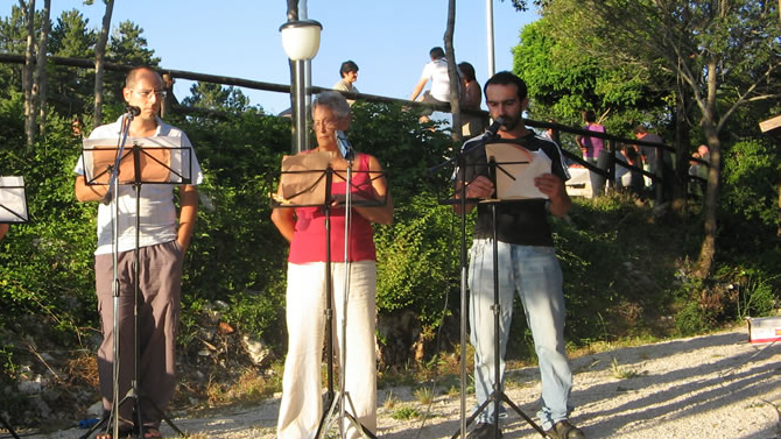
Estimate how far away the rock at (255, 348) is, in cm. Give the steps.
Opposite edges: (244, 335), (264, 362)
Actual size ~ 31.1 cm
Size in the image = sqrt((264 - 244)**2 + (362 - 335)**2) = 34 px
Focal length ~ 1050 px
Distance = focal length * actual size / size in the image = 1050 * 31.1 / 34 = 960.4 cm
